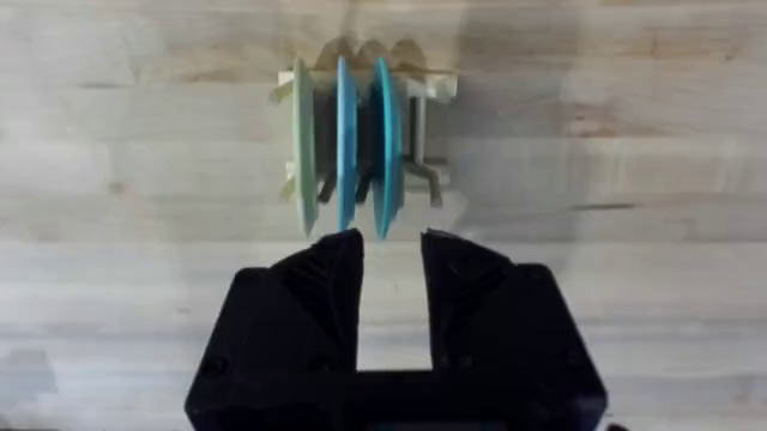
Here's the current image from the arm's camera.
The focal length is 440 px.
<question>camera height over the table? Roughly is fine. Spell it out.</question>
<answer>Thirty-three centimetres</answer>
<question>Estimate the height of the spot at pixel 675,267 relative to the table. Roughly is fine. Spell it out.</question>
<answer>Zero centimetres</answer>
